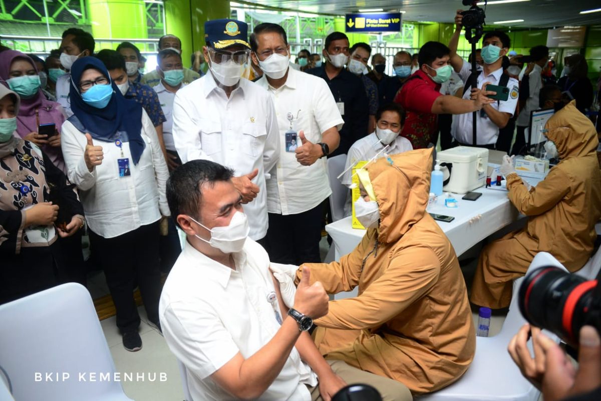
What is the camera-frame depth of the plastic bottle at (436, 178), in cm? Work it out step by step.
Opposite edges: (437, 164), (436, 196)
Real size across the view ≈ 21.6 cm
Size in pixels = √((437 − 436)² + (196 − 164)²) = 32 px
Focal length ≈ 440 px
Depth = focal length × real size / size in pixels = 440 × 21.6 / 32 = 297.0 cm
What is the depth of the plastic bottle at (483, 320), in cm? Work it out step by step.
Opposite edges: (486, 307), (481, 336)
Real size across the view ≈ 16.4 cm
Size in pixels = √((486 − 481)² + (336 − 307)²) = 29 px
Depth = focal length × real size / size in pixels = 440 × 16.4 / 29 = 248.8 cm
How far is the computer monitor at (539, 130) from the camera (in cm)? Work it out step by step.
Opposite edges: (543, 109), (531, 146)
Real size across the view ≈ 31.4 cm
Size in pixels = √((543 − 531)² + (146 − 109)²) = 39 px
Depth = focal length × real size / size in pixels = 440 × 31.4 / 39 = 354.3 cm
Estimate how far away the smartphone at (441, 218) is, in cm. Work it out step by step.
Opposite edges: (429, 213), (454, 218)
Real size across the view ≈ 14.7 cm
Size in pixels = √((454 − 429)² + (218 − 213)²) = 25 px
Depth = focal length × real size / size in pixels = 440 × 14.7 / 25 = 258.7 cm
